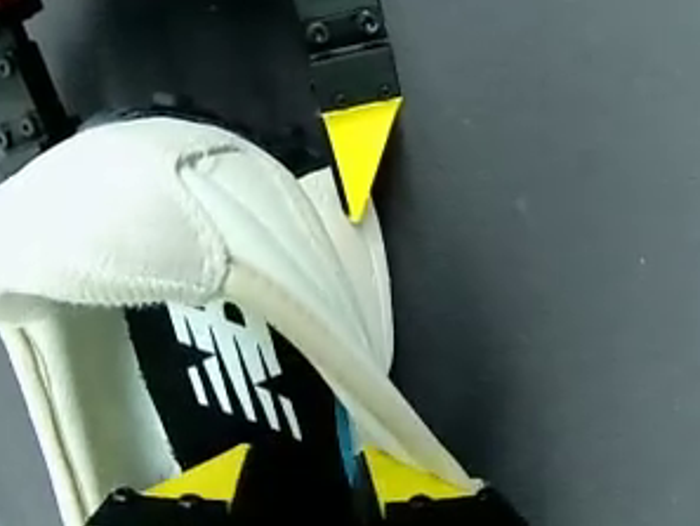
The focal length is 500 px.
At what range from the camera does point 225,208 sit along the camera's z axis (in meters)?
0.080

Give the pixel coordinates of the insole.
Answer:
[229, 366]

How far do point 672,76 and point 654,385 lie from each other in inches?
4.44

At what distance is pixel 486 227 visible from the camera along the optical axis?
0.158 meters

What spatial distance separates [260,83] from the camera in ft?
0.521

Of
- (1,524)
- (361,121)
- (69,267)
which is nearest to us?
(69,267)

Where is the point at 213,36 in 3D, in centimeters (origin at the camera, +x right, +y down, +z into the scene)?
(-4.7, -8.1, 15.8)

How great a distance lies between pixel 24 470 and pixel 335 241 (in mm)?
209

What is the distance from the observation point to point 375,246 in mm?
147

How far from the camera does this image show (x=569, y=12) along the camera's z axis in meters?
0.143

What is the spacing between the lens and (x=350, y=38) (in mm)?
108

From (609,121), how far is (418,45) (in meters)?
0.070

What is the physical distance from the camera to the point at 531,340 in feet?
0.529

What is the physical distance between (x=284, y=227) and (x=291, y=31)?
94 millimetres

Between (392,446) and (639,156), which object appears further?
(639,156)

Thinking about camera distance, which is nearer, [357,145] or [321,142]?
[357,145]

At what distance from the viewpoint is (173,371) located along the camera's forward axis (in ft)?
0.369

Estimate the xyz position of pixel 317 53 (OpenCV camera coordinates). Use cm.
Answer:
(-0.7, -5.0, 11.0)
